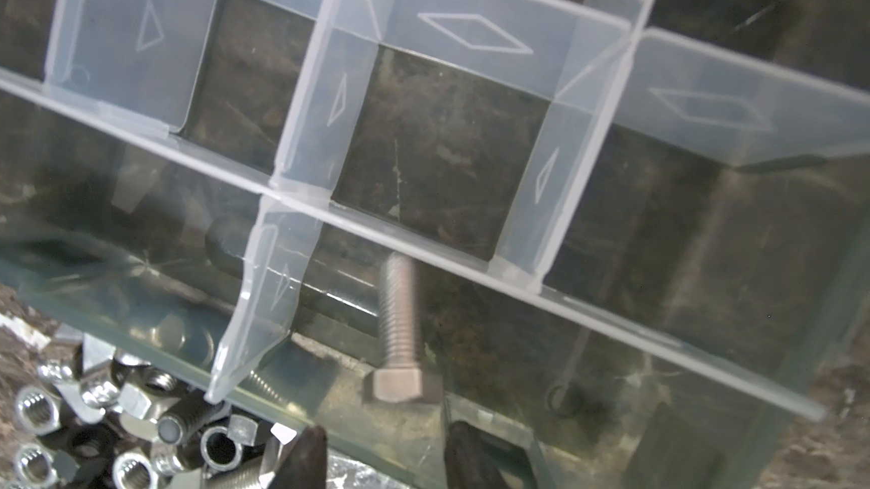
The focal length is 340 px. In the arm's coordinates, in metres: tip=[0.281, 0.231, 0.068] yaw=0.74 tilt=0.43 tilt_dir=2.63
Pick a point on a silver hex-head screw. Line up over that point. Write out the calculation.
Silver hex-head screw: pixel (396, 316)
Spot straight below the gripper: (393, 397)
Offset right in the picture ≈ 0.000 m
Offset up in the picture ≈ 0.025 m
Picture right, in the arm's axes = (cos(yaw), sin(yaw)) = (cos(0.74), sin(0.74)) = (0.738, 0.674)
Picture up, in the arm's axes = (-sin(yaw), cos(yaw)) = (-0.674, 0.738)
Move = offset right * picture right + offset up * picture up = 0.000 * (0.738, 0.674) + 0.025 * (-0.674, 0.738) = (-0.017, 0.018) m
Goal = tip + move = (0.281, 0.231) + (-0.017, 0.018) = (0.264, 0.249) m
Distance to move = sqrt((-0.017)^2 + 0.018^2) = 0.025 m
Lined up already (within 0.02 m)? 0.025 >= 0.02, so no
